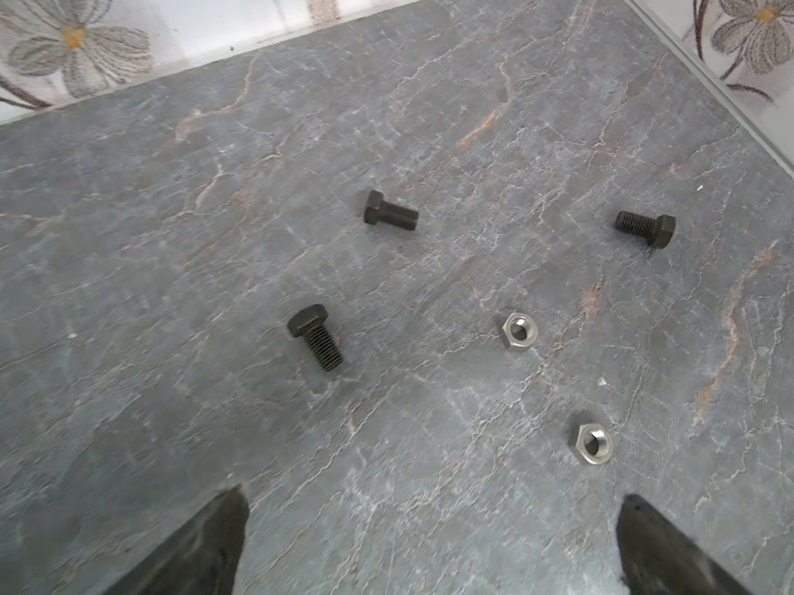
[request] quick one: gripper goes right, does it move away from the black threaded shank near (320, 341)?
[reply] yes
[request] Which way must the silver nut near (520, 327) move to reach the black threaded shank, left or right?
[reply] left
